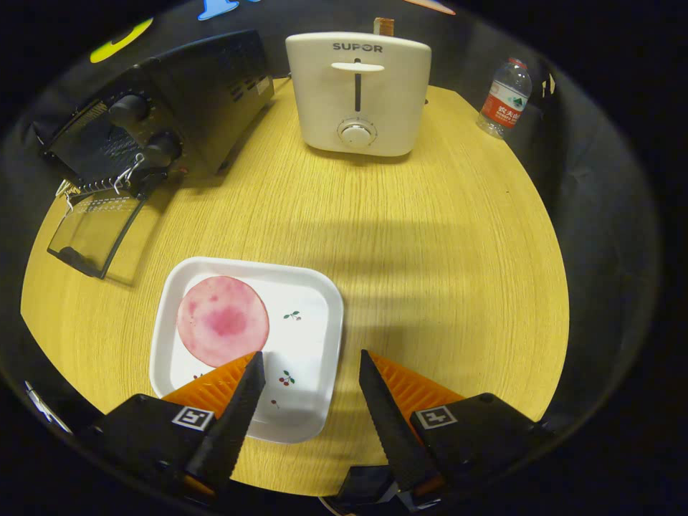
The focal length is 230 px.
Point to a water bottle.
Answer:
[504,99]

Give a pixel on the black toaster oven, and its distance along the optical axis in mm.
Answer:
[174,115], 118 mm

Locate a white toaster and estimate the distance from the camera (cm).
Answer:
(359, 93), 15.2 cm

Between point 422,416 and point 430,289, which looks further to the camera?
point 430,289

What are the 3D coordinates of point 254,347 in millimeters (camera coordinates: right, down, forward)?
(-63, 74, 146)

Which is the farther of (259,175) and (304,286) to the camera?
(259,175)

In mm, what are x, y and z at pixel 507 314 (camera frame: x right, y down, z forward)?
(153, 58, 166)

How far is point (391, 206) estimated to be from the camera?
0.21 m

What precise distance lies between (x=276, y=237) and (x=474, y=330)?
194mm

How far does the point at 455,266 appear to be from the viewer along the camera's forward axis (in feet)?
0.61

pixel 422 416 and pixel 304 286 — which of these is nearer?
pixel 422 416

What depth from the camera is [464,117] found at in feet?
1.04

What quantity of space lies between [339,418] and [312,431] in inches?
0.88

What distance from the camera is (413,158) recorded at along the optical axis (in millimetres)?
243

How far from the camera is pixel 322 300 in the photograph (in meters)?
0.17

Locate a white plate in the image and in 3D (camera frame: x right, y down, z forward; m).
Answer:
(310,315), at (-0.024, 0.048, 0.162)

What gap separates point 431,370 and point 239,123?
1.172 feet

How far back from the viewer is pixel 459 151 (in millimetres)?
258

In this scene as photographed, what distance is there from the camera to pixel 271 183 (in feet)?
0.73

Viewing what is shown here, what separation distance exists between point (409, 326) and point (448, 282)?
2.17 inches

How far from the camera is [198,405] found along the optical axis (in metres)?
0.06

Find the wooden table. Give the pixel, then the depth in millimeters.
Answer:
(440,236), 198 millimeters
